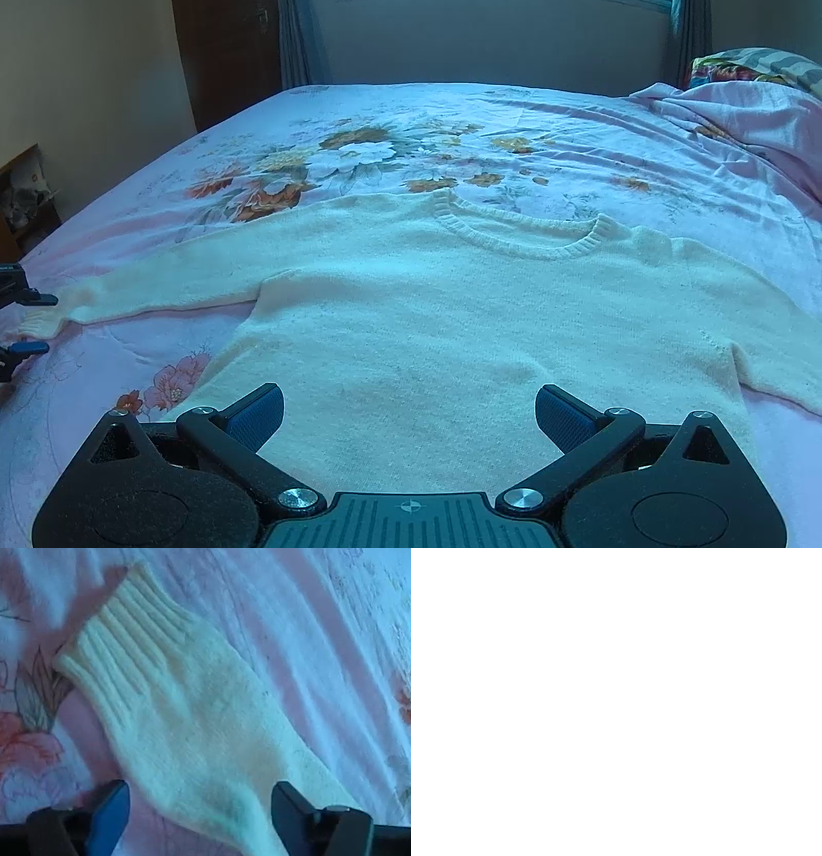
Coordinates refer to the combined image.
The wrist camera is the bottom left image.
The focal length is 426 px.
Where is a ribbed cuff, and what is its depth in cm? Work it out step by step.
Pixel: (129, 640)
Endpoints: (94, 615), (166, 678)
Size in the image = √((166 - 94)² + (678 - 615)²) = 96 px
Real size ≈ 4.1 cm
Depth = focal length × real size / size in the image = 426 × 4.1 / 96 = 18.2 cm
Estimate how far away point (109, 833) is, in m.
0.115
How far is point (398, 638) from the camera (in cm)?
45.3
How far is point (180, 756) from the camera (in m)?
0.174
